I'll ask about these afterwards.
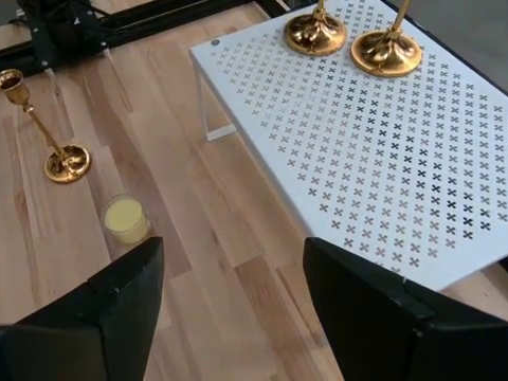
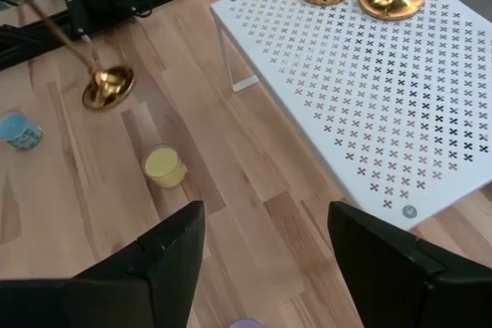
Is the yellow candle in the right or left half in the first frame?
Left

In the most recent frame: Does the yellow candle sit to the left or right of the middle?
Left

